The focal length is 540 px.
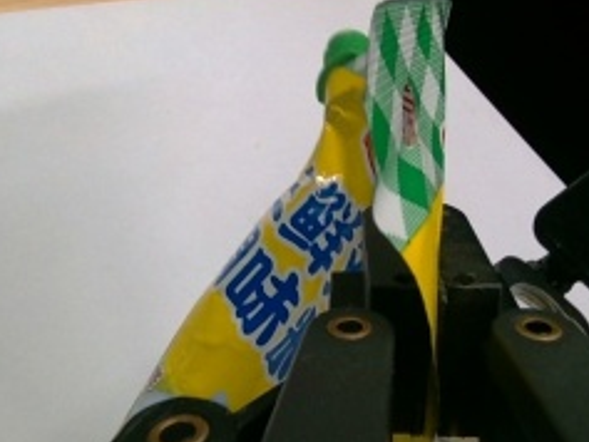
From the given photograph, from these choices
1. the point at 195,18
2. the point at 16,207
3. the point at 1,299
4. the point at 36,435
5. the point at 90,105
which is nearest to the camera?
the point at 36,435

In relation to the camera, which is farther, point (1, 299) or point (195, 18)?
point (195, 18)

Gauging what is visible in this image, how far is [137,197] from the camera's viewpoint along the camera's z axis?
290 millimetres

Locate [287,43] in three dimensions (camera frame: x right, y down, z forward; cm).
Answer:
(-0.4, -14.0, 43.2)

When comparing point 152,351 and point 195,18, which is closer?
point 152,351

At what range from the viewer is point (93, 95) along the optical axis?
31.3cm

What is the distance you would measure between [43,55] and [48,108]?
0.037 metres

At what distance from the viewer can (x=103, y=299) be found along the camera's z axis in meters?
0.253

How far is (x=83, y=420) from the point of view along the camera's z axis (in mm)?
222

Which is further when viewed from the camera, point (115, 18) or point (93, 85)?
point (115, 18)

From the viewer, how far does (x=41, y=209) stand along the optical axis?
0.860 feet

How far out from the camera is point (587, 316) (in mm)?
436

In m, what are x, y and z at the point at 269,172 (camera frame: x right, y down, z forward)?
(-0.014, -0.031, 0.346)

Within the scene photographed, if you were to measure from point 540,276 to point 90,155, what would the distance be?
9.85 inches

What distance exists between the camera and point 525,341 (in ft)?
0.226

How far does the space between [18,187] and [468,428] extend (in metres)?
0.242

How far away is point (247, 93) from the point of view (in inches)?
14.82

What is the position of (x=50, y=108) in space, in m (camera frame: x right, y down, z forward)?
(-0.124, -0.058, 0.295)

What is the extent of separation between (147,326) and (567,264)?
0.224m

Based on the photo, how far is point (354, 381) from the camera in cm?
6.3

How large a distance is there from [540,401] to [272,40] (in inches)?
15.78

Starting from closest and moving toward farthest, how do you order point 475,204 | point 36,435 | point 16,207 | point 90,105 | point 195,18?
point 36,435, point 16,207, point 90,105, point 195,18, point 475,204

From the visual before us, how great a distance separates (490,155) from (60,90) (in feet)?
1.200
